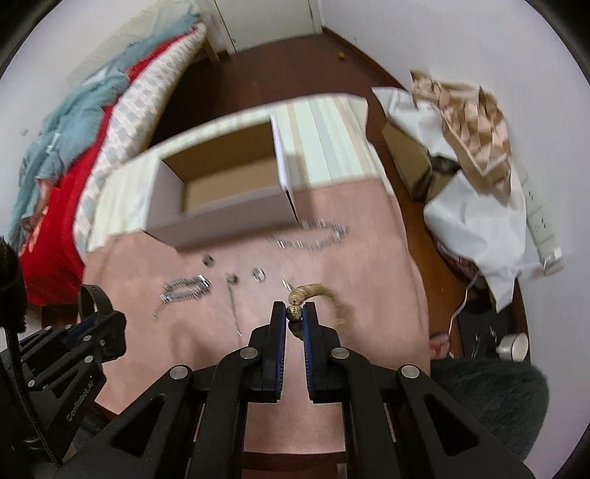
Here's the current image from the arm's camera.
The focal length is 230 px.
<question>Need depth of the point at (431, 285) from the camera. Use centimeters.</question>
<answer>Approximately 61.1 centimeters.</answer>
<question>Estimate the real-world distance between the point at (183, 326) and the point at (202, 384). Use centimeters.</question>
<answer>Roughly 22.6 centimeters.</answer>
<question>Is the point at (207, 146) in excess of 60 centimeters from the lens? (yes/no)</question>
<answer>no</answer>
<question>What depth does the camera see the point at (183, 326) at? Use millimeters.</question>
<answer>253 millimeters or so.</answer>
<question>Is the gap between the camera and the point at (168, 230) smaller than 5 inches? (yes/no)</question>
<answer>no</answer>
